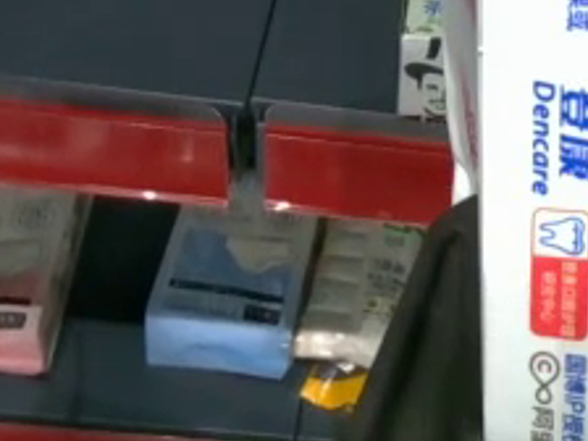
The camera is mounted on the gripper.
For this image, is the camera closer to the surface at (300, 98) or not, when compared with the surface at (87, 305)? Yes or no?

Yes.

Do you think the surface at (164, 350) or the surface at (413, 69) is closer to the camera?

That's the surface at (413, 69).

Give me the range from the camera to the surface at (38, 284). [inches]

About 30.5 inches from the camera.

